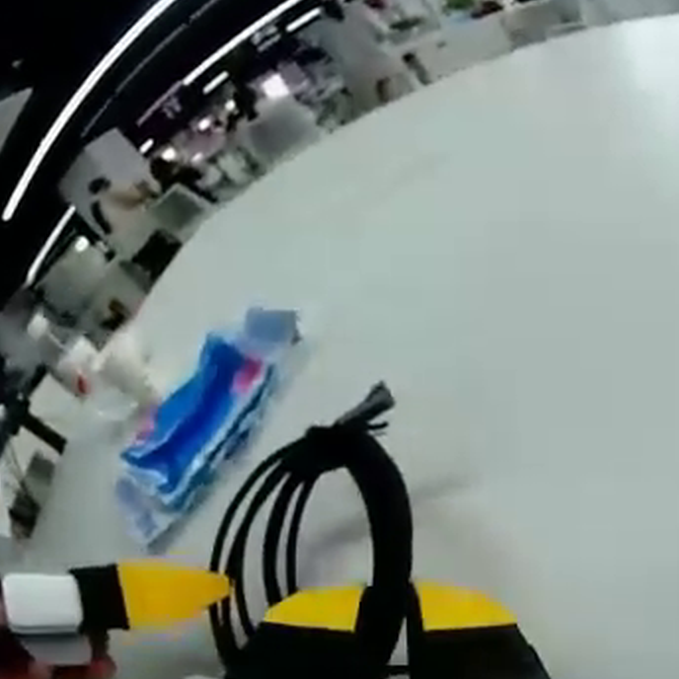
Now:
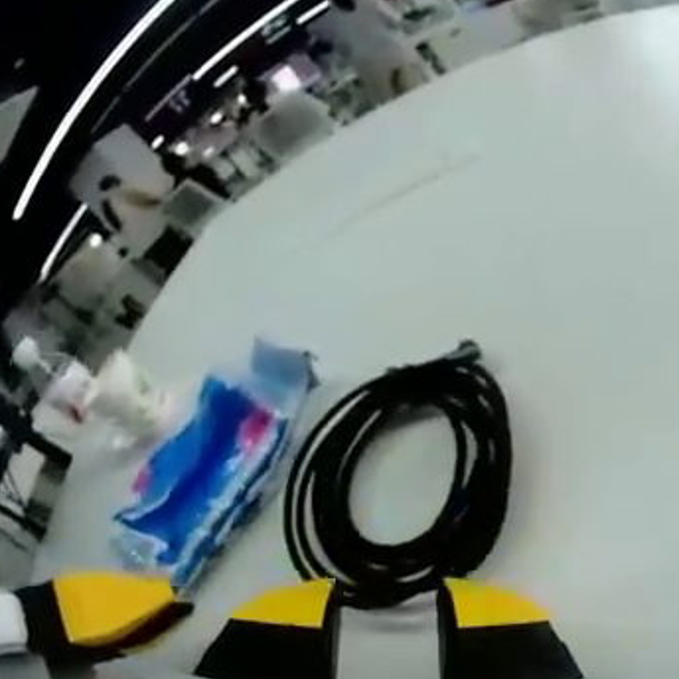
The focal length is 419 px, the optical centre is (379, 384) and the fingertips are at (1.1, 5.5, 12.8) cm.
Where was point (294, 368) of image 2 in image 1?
[281, 326]
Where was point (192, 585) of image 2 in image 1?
[187, 509]
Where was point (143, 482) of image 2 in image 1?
[146, 432]
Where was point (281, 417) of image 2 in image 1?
[269, 362]
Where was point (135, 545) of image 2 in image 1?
[138, 480]
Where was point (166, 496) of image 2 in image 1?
[168, 436]
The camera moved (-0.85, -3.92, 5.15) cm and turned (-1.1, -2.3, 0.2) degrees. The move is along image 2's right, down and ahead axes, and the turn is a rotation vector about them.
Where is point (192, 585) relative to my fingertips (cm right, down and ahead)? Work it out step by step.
Match in image 1: (187, 509)
Lens distortion: too large to triangulate
Depth by eye ≈ 22.4 cm
Right of the camera ≈ -11.8 cm
Down from the camera ≈ 12.7 cm
From the fingertips = (right, down, depth) - fingertips = (-11.8, 12.7, 22.4) - (1.1, 5.5, 12.8) = (-12.9, 7.2, 9.6) cm
Between the fingers? no
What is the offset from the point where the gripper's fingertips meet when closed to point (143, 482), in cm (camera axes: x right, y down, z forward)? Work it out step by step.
Match in image 1: (146, 432)
Lens distortion: too large to triangulate
Depth by eye ≈ 26.9 cm
Right of the camera ≈ -17.5 cm
Down from the camera ≈ 7.3 cm
From the fingertips = (right, down, depth) - fingertips = (-17.5, 7.3, 26.9) - (1.1, 5.5, 12.8) = (-18.6, 1.8, 14.1) cm
Between the fingers? no
